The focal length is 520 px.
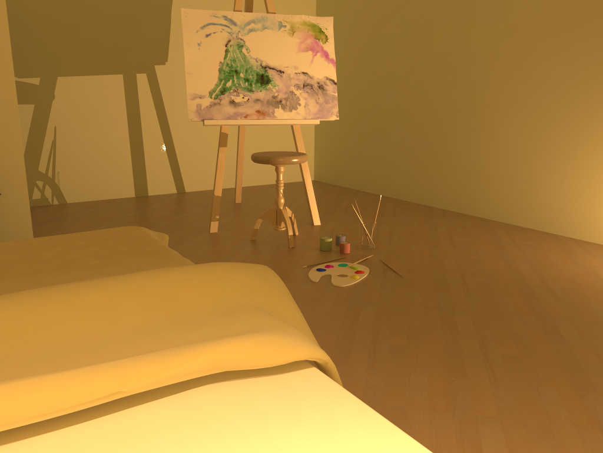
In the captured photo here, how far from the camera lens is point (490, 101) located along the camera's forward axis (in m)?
3.83

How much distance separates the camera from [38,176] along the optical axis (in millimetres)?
4311

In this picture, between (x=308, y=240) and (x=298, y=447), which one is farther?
(x=308, y=240)

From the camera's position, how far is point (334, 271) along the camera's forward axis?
2.72 m

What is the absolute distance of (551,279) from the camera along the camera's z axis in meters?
2.63

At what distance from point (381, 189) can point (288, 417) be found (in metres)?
4.24

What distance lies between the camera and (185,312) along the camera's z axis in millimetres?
1118

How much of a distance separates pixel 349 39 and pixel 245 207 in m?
2.03

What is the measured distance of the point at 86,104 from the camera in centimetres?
440

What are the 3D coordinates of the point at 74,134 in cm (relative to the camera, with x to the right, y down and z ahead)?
(-191, -78, 440)

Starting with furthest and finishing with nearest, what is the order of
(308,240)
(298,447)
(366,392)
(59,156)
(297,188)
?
(297,188), (59,156), (308,240), (366,392), (298,447)

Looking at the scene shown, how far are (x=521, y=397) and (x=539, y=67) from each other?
2.64 meters

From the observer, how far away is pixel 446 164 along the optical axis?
425 centimetres

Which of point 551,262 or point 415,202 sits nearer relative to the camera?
point 551,262

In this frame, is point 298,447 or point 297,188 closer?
point 298,447

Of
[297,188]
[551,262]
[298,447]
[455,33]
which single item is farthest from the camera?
[297,188]

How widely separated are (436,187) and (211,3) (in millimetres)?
2652

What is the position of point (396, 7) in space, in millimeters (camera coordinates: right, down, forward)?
(818, -1877, 4493)

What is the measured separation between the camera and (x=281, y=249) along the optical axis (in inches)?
124

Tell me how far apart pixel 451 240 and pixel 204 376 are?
8.80 feet

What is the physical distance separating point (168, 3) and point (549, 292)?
391cm

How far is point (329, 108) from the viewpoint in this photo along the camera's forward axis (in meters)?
3.68

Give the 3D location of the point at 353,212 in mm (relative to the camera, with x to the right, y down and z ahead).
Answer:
(419, -116, 4201)
